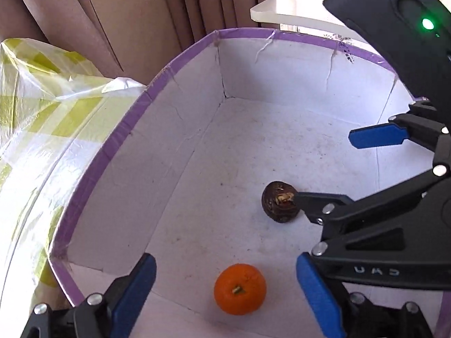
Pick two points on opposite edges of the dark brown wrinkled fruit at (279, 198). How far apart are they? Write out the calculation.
True span: about 4.2 cm
Edges: (277, 181), (282, 222)
Span in the image = sqrt((282 - 277)^2 + (222 - 181)^2) = 41 px
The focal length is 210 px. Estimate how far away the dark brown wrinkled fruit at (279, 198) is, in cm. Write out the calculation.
Depth = focal length * true span / span in the image = 210 * 4.2 / 41 = 21.5 cm
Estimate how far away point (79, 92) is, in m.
0.199
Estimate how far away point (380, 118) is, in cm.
23.0
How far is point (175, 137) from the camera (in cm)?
21.1
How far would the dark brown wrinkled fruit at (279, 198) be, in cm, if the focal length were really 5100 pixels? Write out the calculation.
Depth = focal length * true span / span in the image = 5100 * 4.2 / 41 = 522.4 cm
